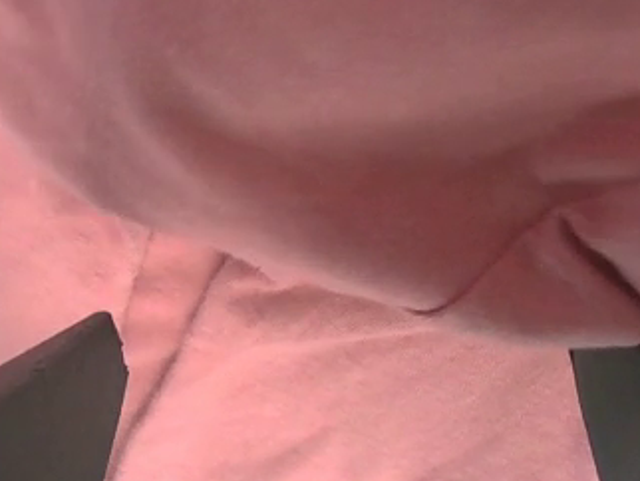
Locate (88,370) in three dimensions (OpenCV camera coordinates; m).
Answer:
(-0.038, 0.021, 0.128)

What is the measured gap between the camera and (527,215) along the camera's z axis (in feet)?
0.425

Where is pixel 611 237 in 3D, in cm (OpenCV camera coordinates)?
(4.6, 0.0, 12.0)

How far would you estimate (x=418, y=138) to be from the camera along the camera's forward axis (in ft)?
0.421

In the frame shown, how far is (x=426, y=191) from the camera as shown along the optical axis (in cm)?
13.4

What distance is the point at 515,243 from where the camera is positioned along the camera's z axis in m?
0.132

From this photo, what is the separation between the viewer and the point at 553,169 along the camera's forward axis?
0.125 m

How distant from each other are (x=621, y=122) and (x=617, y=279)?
0.084 ft

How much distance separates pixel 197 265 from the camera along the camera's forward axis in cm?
18.3

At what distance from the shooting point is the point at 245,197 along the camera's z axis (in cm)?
14.5

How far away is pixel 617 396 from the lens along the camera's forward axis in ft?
0.399

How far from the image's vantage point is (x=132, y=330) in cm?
19.8

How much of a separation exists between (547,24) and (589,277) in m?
0.043

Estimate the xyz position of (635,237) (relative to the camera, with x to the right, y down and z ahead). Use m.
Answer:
(0.049, 0.000, 0.118)
